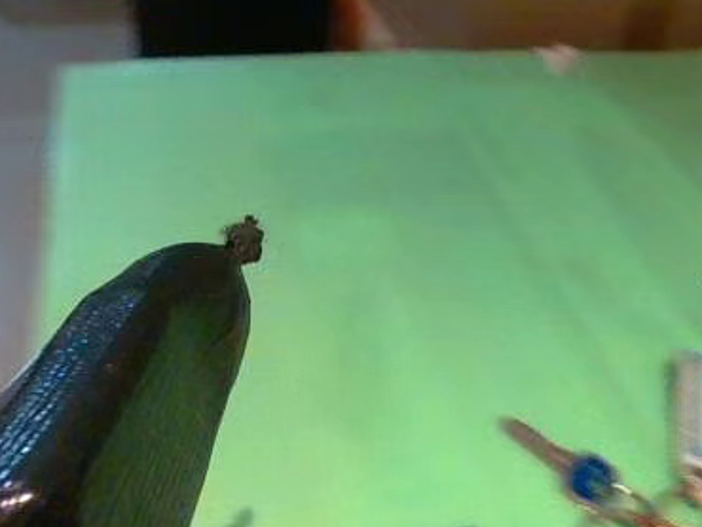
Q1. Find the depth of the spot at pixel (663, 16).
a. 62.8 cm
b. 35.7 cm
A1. a

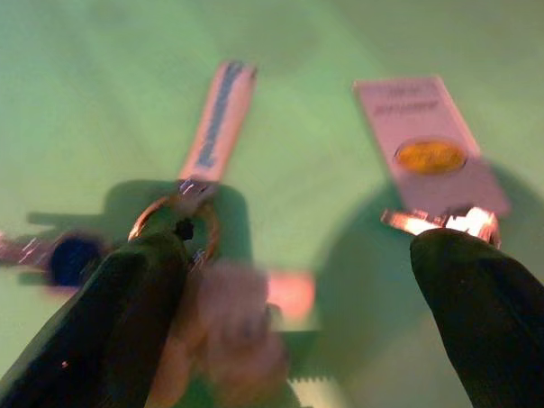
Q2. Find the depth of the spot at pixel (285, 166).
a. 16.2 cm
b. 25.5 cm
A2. a

